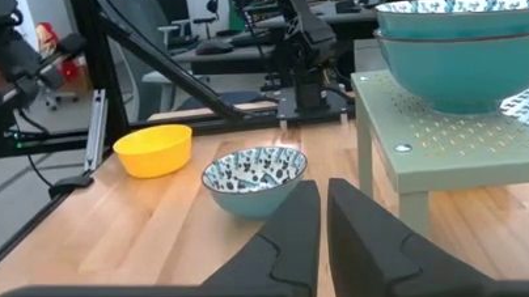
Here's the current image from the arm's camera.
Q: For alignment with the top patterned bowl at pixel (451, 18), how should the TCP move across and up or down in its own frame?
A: 0.081 metres right / 0.028 metres up.
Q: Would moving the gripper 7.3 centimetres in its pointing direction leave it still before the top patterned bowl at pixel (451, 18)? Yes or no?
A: Yes
